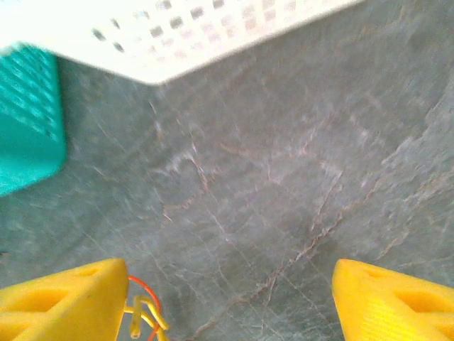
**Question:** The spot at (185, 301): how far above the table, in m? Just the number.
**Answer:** 0.000

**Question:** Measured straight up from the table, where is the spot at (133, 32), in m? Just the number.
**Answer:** 0.069

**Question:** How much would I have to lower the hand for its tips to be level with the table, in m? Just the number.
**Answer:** 0.063

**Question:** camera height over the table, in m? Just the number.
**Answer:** 0.158

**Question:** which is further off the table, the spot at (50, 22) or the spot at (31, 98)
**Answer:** spot at (50, 22)

